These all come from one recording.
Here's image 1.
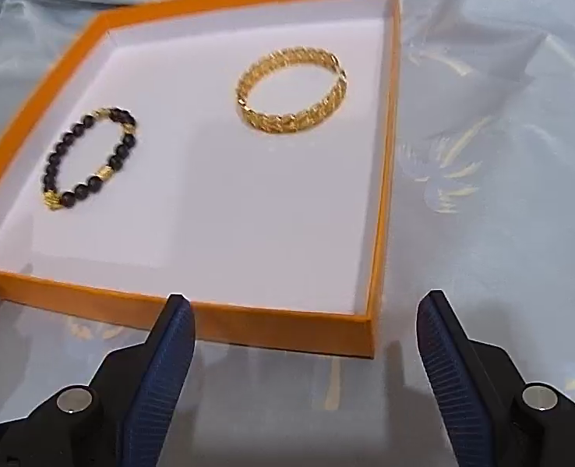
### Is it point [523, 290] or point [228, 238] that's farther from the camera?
point [228, 238]

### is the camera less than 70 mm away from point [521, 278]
no

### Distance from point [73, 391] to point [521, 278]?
144 mm

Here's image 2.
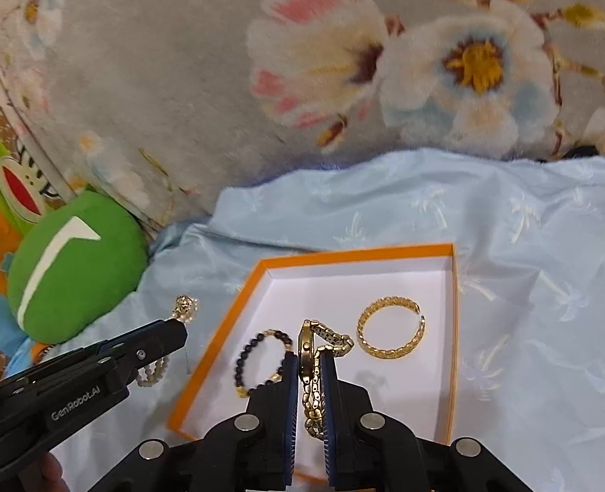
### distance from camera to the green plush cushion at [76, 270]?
462 mm

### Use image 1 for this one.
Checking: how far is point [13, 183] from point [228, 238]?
140 mm

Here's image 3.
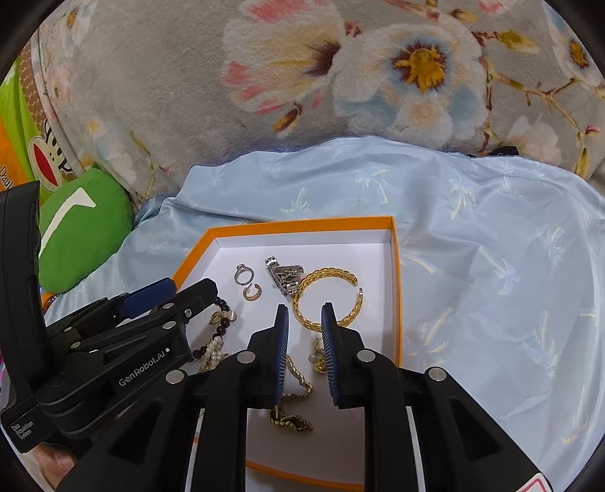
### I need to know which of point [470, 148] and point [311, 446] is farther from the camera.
point [470, 148]

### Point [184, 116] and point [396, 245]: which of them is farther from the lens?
point [184, 116]

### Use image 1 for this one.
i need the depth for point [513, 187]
175 mm

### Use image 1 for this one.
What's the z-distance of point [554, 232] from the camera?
162 mm

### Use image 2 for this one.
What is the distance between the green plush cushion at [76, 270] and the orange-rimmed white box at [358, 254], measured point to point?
504 mm

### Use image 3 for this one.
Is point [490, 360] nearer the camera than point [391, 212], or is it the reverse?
point [490, 360]

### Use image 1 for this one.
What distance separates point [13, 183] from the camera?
240 mm

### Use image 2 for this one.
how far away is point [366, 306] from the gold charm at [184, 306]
158 mm

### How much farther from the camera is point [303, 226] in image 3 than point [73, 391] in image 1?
149 mm

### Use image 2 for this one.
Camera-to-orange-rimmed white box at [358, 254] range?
290 mm

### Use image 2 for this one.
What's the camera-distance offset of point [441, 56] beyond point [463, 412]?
98 mm

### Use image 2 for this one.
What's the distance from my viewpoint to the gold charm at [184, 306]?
185 mm

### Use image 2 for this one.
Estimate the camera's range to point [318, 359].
118 mm

